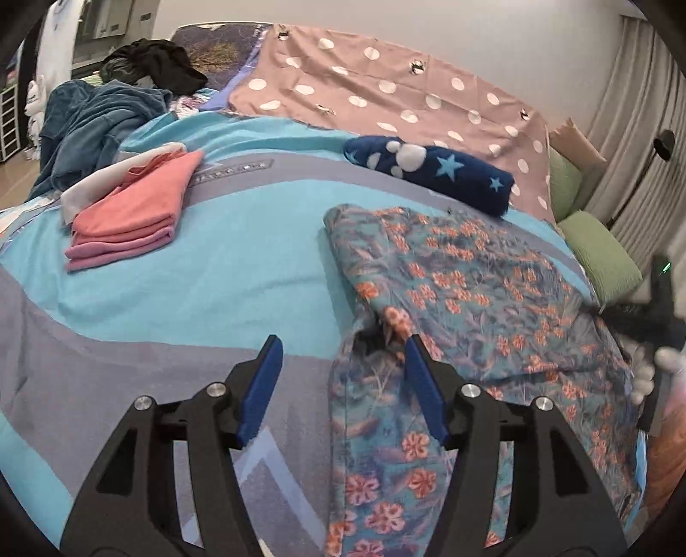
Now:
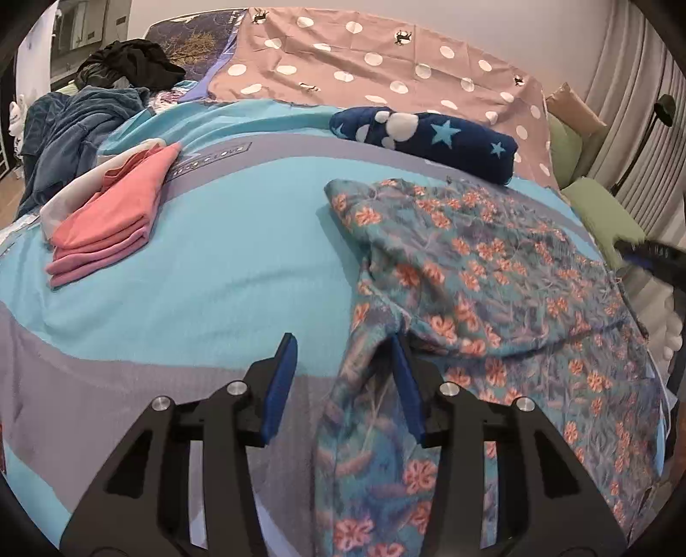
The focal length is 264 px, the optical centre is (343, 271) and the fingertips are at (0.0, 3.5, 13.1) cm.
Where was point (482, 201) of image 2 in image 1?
[478, 231]
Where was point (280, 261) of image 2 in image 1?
[289, 271]
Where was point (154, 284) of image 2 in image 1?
[179, 279]
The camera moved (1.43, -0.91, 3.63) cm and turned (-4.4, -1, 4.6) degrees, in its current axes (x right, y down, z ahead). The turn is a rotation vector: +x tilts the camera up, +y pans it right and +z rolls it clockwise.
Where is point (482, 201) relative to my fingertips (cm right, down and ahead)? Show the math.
Same point in image 1: (478, 231)
Lens distortion: too large to triangulate
Estimated depth ≈ 28.4 cm
Right of the camera ≈ 17.2 cm
Down from the camera ≈ -8.7 cm
Offset = (right, down, depth) - fingertips = (17.2, -8.7, 28.4) - (0.0, 3.5, 13.1) = (17.2, -12.2, 15.3) cm
Is that point where the fingertips would close? no
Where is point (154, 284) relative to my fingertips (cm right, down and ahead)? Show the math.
Same point in image 1: (179, 279)
Lens distortion: too large to triangulate
Estimated depth ≈ 17.2 cm
Right of the camera ≈ -15.1 cm
Down from the camera ≈ 1.0 cm
Offset = (right, down, depth) - fingertips = (-15.1, 1.0, 17.2) - (0.0, 3.5, 13.1) = (-15.1, -2.5, 4.1) cm
Is that point where the fingertips would close? no
